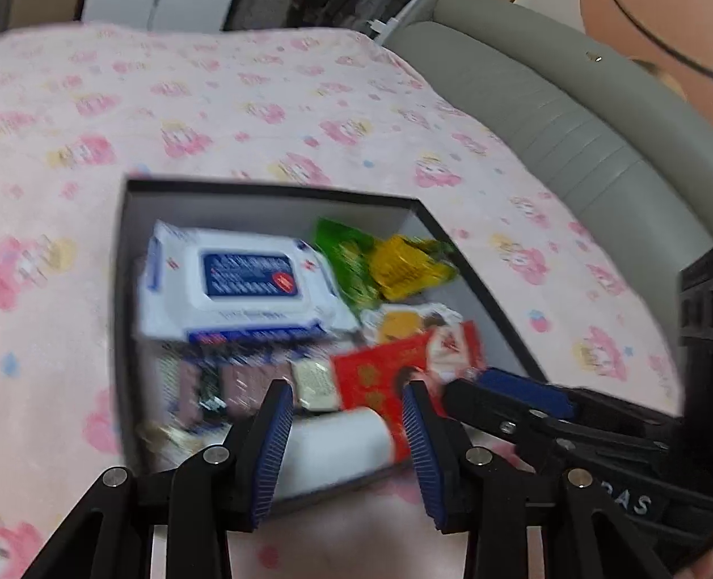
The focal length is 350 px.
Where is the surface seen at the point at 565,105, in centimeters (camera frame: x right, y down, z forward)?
(52.8, -46.7, 67.2)

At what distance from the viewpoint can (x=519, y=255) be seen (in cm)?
46.7

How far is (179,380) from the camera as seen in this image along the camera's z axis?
0.19 m

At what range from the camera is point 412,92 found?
83.8cm

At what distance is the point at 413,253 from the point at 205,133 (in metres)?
0.37

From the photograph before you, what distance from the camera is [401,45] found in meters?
1.07

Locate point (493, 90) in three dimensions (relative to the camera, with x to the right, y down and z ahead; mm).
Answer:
(383, -556, 804)

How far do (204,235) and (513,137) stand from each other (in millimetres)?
784

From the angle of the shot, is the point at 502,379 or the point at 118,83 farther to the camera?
the point at 118,83

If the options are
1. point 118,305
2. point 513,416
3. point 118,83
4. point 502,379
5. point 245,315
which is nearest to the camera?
point 513,416

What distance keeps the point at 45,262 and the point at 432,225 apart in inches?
15.25

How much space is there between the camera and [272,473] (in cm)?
8.2

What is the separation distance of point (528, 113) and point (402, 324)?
0.77 meters

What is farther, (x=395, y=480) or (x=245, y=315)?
(x=395, y=480)

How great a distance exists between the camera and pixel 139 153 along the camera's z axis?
1.192ft

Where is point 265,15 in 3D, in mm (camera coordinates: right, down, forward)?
(-461, -1458, 1373)

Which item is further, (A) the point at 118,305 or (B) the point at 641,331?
(B) the point at 641,331

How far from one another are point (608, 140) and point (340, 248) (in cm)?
71.6

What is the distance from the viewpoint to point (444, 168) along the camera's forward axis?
575 millimetres

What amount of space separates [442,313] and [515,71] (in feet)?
2.95

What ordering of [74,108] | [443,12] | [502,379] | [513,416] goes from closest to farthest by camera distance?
[513,416] < [502,379] < [74,108] < [443,12]

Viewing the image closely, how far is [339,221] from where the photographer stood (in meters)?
0.34

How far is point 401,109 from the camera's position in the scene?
0.69 m
